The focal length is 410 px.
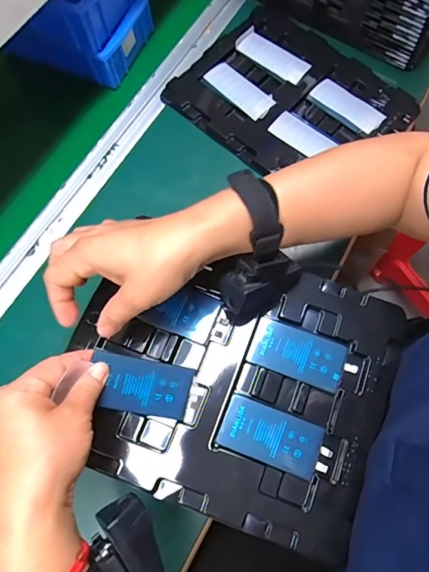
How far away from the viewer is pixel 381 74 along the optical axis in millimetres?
565

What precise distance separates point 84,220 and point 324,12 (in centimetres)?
42.8

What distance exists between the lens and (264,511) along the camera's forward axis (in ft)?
1.079

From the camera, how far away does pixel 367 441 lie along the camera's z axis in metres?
0.333

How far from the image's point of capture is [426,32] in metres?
0.491

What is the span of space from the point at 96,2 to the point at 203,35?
7.18 inches

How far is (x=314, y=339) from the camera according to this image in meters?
0.366

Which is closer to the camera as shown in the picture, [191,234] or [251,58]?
[191,234]

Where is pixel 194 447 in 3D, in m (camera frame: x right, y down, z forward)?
(-0.015, 0.131, 0.342)

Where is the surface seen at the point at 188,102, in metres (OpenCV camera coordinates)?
(-0.031, -0.236, 0.532)

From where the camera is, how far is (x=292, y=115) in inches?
20.52

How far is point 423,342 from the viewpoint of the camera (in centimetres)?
32.0

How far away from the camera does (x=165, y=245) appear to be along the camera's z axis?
294mm

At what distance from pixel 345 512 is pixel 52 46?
1.928ft

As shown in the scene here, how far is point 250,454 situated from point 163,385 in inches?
3.61

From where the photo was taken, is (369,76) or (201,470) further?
(369,76)

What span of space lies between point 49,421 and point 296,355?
0.649ft

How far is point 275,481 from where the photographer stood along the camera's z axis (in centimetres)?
33.6

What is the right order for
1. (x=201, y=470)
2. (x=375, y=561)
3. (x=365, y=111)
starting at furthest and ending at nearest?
1. (x=365, y=111)
2. (x=201, y=470)
3. (x=375, y=561)

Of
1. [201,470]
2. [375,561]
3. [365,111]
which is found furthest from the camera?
[365,111]

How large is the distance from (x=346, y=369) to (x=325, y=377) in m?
0.020

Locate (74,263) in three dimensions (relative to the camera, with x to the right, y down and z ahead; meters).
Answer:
(-0.098, -0.016, 0.304)

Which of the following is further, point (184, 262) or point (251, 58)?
point (251, 58)
